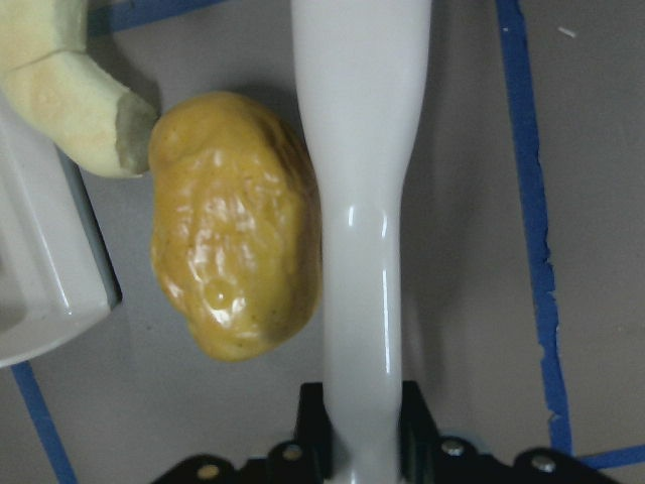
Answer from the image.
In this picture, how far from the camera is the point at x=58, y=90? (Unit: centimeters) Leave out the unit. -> 16.2
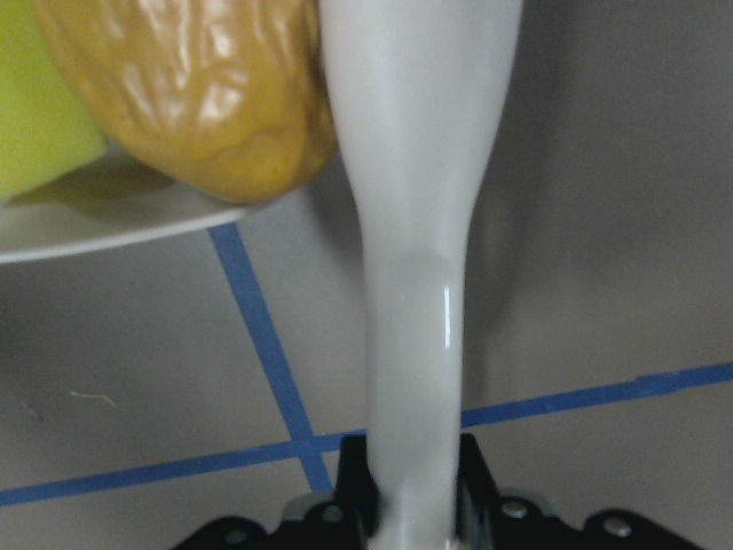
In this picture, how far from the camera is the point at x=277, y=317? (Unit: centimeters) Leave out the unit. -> 18.9
